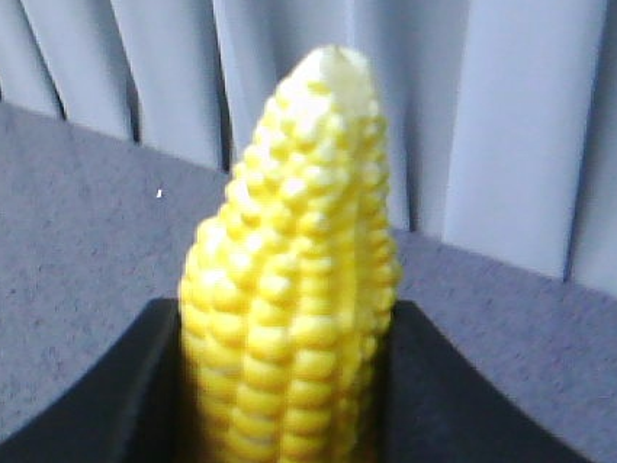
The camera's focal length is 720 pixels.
**Camera distance of point x=201, y=134?**
The range from the camera to point x=201, y=134 is 73.6 centimeters.

**Which is nearer in depth, point x=41, y=82 or point x=564, y=253?**
Comparing point x=41, y=82 and point x=564, y=253, the smaller distance from the camera belongs to point x=564, y=253.

**Given point x=497, y=431 and point x=225, y=450, return the one farther from the camera.**
As for point x=497, y=431 and point x=225, y=450, the farther away is point x=225, y=450.

**How do point x=222, y=202 and point x=240, y=246 compare, which is closer to the camera?**
Of point x=222, y=202 and point x=240, y=246, the shallower in depth is point x=240, y=246.

**What's the spatial distance between point x=222, y=202 and point x=41, y=82?**
In the real scene, point x=222, y=202 and point x=41, y=82 are separated by 31.5 centimeters, point to point.

**need distance point x=225, y=450 to point x=564, y=253**
Point x=564, y=253 lies at a distance from point x=225, y=450 of about 51.1 centimeters.

**In three-dimensional space, how far apart are point x=240, y=246 and point x=201, y=134?**
Straight-line distance, point x=240, y=246 to point x=201, y=134: 65.0 centimeters.

